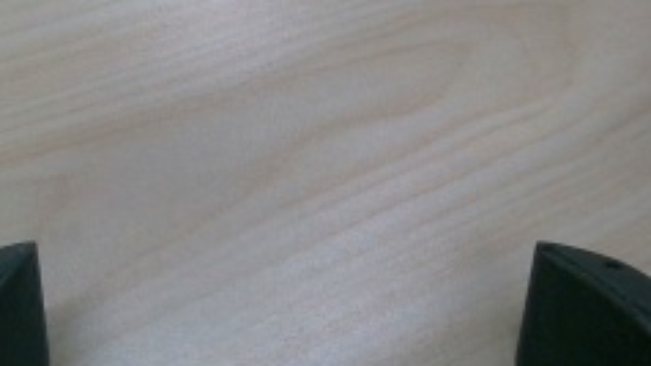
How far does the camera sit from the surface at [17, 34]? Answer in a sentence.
Judging by eye, the surface at [17, 34] is 137 millimetres from the camera.
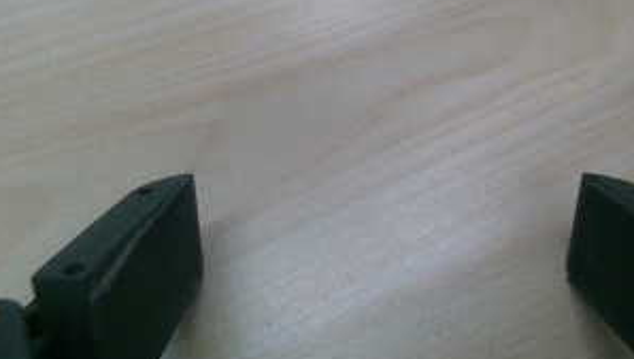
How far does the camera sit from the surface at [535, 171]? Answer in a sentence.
Judging by eye, the surface at [535, 171] is 115 millimetres from the camera.
